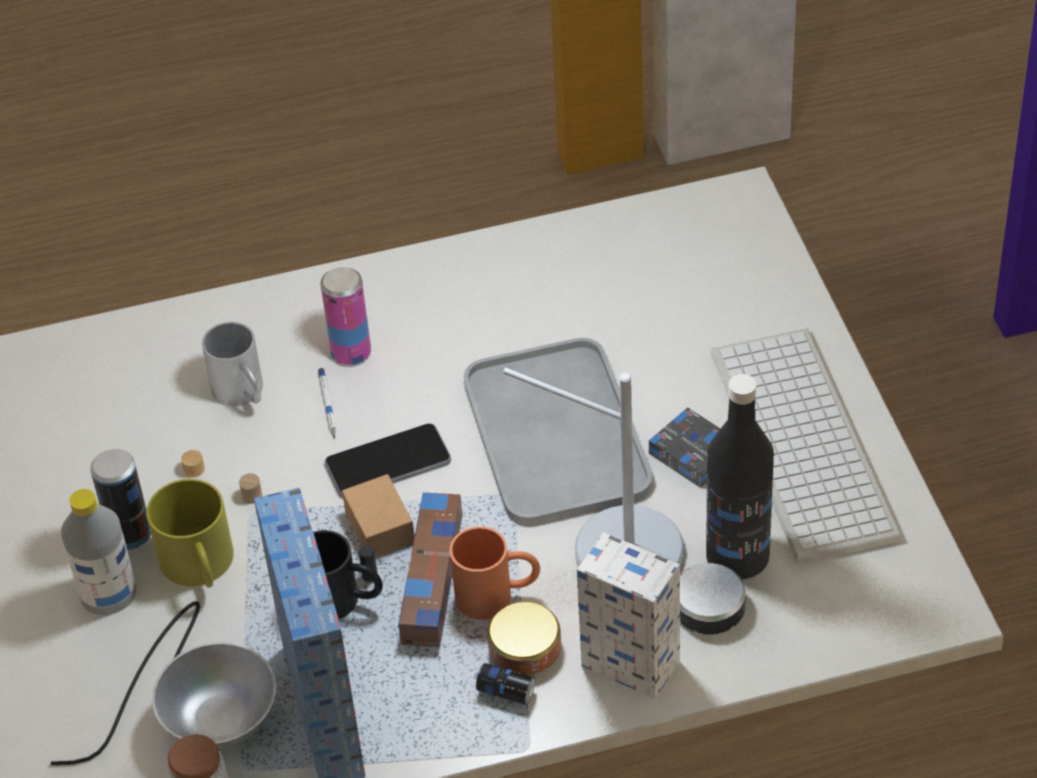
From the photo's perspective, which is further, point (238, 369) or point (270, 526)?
point (238, 369)

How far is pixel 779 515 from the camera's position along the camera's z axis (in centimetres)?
296.6

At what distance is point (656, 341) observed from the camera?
318.8 cm

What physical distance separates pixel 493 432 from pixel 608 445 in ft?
0.48

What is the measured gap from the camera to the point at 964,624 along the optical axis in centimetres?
285.9

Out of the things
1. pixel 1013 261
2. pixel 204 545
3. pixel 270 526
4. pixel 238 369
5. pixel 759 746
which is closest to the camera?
pixel 270 526

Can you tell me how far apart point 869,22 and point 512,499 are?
1910 millimetres

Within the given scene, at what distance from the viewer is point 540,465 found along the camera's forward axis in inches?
120.05

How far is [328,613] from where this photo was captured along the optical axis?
2.57 meters

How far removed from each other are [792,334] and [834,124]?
1339mm

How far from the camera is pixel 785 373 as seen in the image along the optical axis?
10.222ft

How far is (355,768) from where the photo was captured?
2739 millimetres

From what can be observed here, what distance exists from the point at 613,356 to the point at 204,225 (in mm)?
1353

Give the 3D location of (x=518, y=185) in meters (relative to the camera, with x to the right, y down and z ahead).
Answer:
(-0.001, -0.359, 4.352)

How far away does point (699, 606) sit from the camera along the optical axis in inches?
112.26

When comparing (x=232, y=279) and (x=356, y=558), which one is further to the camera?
(x=232, y=279)

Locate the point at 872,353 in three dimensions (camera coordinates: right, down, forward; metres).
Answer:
(0.580, -0.059, 4.039)

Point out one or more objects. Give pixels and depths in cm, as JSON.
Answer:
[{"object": "box", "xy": [429, 570], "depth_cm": 289.8}]
